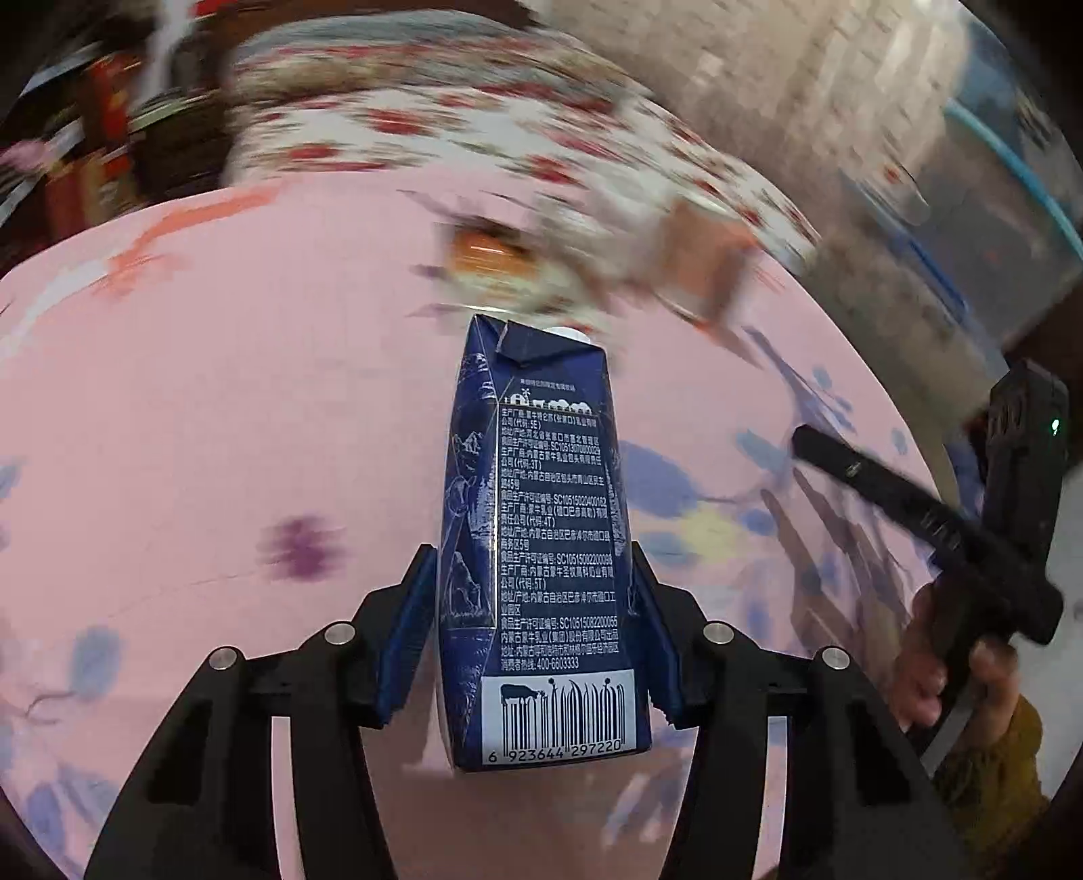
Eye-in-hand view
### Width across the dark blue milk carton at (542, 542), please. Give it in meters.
0.05 meters

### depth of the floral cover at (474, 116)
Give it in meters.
0.73 meters

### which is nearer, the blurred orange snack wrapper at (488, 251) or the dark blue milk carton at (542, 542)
the dark blue milk carton

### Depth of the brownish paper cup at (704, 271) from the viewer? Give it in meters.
0.26 meters

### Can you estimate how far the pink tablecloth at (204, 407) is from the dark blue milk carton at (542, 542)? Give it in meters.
0.17 meters

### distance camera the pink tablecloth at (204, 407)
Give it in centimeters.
15 centimeters

